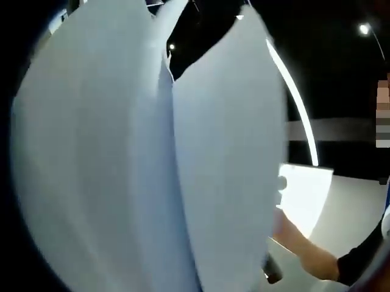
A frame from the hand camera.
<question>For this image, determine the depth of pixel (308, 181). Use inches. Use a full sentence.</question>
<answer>Seen from the camera, pixel (308, 181) lies at a depth of 83.1 in.</answer>
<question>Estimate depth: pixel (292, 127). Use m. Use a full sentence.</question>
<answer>Looking through the camera, pixel (292, 127) is about 2.151 m away.</answer>
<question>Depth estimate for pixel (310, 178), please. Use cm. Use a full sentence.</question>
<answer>The distance between the lens and pixel (310, 178) is 210.7 cm.</answer>
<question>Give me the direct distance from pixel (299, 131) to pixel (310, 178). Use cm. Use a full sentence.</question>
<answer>From pixel (299, 131) to pixel (310, 178) it is 111.3 cm.</answer>
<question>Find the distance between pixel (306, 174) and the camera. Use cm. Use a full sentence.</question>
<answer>The estimated depth of pixel (306, 174) from the camera is 227.3 cm.</answer>
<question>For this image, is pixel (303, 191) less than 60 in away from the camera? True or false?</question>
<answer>False</answer>
